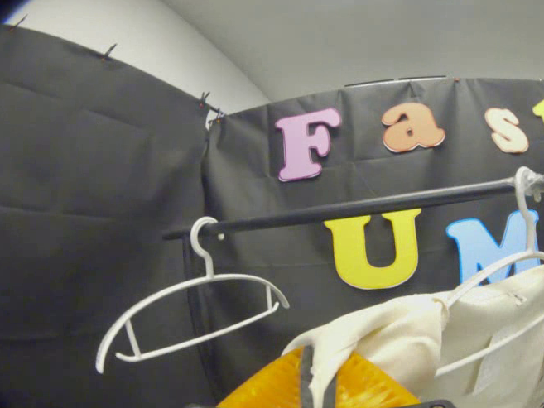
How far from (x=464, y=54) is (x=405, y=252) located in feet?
6.976

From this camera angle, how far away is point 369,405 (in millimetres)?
69

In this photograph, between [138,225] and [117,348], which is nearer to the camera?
[117,348]

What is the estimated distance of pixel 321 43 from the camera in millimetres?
1862

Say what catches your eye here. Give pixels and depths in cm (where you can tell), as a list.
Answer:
- cream garment [447,351]: 14.4 cm
- white hanger [528,217]
- white tag [491,363]: 12.8 cm
- black rail [414,199]

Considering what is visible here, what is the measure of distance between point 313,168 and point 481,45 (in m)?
2.040

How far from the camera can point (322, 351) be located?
11.6 centimetres

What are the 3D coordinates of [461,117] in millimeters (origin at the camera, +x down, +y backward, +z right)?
(-386, -759, 693)

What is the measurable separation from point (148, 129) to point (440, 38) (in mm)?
2205

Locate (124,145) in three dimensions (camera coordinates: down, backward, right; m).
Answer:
(-0.240, -0.827, -0.537)

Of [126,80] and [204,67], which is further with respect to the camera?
[204,67]

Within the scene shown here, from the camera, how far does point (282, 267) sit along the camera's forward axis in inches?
34.72

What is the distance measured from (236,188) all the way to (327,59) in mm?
1831

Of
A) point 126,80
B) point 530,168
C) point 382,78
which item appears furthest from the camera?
point 382,78

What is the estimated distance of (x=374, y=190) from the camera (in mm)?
826

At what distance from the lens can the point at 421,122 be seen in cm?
82.8

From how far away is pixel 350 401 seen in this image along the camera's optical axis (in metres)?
0.074

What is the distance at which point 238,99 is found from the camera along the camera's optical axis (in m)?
2.079
